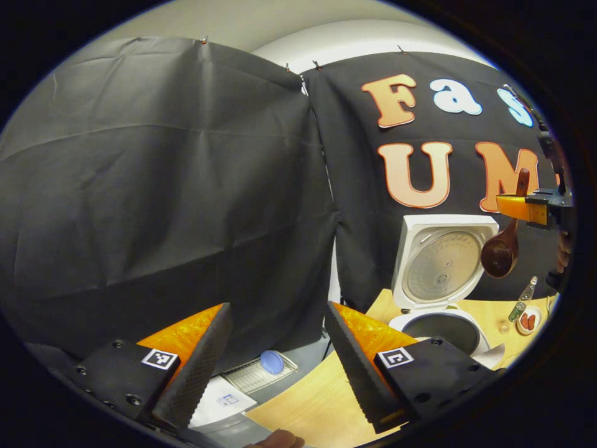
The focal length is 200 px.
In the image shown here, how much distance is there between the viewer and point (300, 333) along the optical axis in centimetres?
111.9

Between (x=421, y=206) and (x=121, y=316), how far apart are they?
1.110 metres

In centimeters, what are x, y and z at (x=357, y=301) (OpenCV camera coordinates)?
(37.4, 52.9, 109.1)

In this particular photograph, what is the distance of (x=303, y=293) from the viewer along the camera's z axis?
947mm

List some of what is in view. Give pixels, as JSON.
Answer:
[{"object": "wooden spoon", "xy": [502, 249]}, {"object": "rice cooker", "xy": [440, 292]}]

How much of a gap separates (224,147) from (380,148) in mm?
681

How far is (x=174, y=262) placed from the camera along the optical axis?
41.8 cm

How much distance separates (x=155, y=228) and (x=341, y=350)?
18.18 inches

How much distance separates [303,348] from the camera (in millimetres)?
1273

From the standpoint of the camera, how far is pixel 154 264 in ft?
1.226

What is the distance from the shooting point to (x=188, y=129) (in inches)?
16.70

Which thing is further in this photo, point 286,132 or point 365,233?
point 365,233

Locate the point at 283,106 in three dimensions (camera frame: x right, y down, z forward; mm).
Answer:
(-53, -630, 788)

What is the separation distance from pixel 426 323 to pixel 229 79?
1070 millimetres

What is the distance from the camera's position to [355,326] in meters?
0.105

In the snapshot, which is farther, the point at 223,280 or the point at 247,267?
the point at 247,267

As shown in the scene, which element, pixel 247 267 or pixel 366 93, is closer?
pixel 247 267

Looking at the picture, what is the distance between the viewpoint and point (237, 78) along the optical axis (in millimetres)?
567
